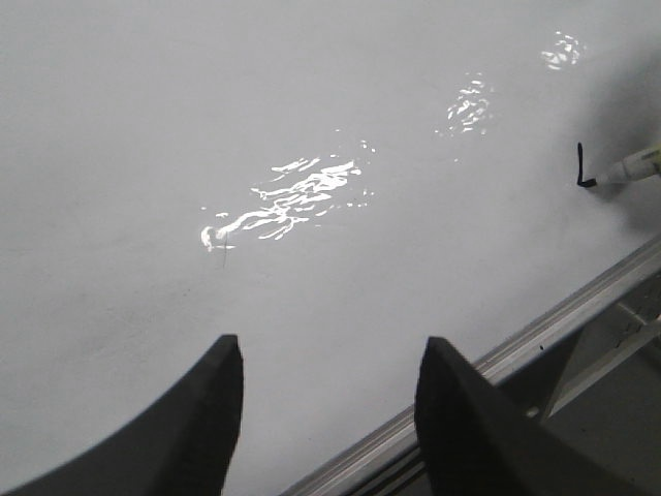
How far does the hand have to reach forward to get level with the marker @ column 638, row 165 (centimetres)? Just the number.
18.6
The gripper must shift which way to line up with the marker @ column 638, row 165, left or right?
right
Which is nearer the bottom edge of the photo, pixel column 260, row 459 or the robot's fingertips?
pixel column 260, row 459
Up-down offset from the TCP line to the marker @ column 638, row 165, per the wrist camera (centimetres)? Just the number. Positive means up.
+0.2
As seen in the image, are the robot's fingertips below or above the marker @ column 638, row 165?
below
